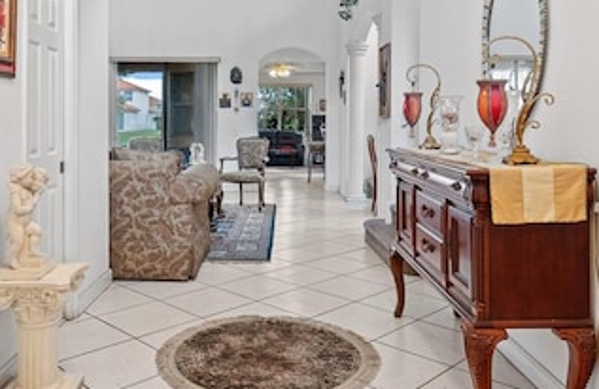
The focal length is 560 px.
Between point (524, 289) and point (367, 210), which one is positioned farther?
point (367, 210)

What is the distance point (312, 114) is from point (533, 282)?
13897 mm

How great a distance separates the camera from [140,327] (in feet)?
11.0

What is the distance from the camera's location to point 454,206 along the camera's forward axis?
2378mm

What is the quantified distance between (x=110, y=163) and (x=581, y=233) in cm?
317

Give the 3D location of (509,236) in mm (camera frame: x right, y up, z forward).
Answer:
(758, -142, 2148)

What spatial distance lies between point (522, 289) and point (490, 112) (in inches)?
30.9

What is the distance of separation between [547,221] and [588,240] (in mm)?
209

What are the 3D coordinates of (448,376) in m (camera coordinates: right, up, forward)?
(0.70, -0.84, 2.86)

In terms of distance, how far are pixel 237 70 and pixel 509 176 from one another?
26.8ft

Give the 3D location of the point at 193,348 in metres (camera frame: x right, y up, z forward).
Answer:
(-0.56, -0.79, 3.07)

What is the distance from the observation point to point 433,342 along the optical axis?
10.8ft

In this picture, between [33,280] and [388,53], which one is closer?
[33,280]

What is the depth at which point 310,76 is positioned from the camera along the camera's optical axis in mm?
16240

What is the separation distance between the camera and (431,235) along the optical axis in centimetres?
272

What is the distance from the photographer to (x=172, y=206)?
4145mm

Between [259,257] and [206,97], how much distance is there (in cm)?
594

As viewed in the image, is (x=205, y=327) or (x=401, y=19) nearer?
(x=205, y=327)

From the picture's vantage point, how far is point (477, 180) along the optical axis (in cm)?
211

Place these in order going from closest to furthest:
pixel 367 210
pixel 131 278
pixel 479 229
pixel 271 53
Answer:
pixel 479 229 < pixel 131 278 < pixel 367 210 < pixel 271 53

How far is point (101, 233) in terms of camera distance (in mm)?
3938

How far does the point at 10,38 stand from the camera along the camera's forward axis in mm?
2394

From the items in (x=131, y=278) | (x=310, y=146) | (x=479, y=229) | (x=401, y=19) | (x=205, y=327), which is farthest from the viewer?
(x=310, y=146)
